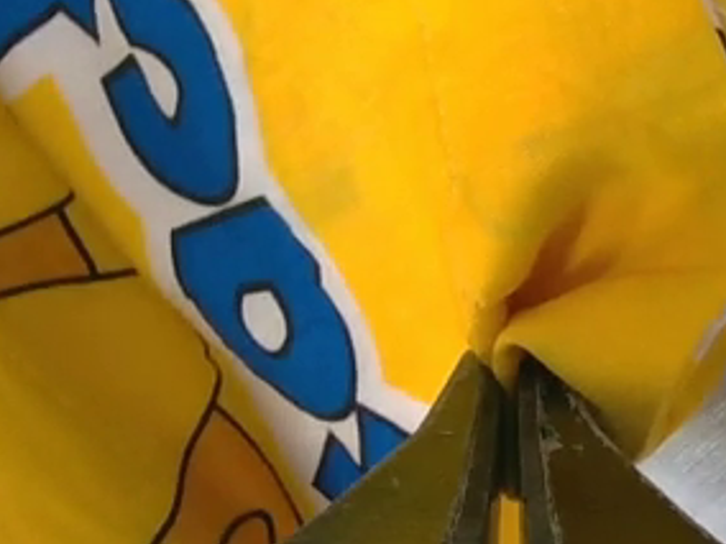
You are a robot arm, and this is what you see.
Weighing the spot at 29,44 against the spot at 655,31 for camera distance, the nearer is the spot at 655,31.
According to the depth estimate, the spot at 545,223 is 11.9 cm from the camera.
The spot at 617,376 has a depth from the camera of 11.6 cm.
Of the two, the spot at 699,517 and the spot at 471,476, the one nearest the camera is the spot at 471,476.
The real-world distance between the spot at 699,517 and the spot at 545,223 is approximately 4.5 cm.
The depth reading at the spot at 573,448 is 10.0 cm.
